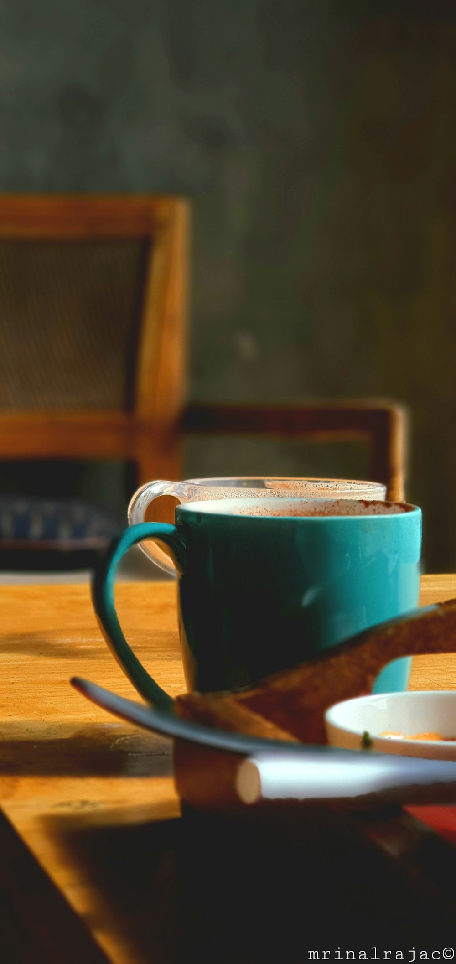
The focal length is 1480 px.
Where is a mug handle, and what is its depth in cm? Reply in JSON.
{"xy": [109, 603], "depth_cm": 53.9}
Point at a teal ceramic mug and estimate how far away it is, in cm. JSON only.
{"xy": [269, 582], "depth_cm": 54.3}
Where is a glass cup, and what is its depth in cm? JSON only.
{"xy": [240, 492], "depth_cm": 63.6}
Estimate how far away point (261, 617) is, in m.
0.543
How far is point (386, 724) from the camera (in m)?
0.509
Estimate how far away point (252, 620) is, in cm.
54.3
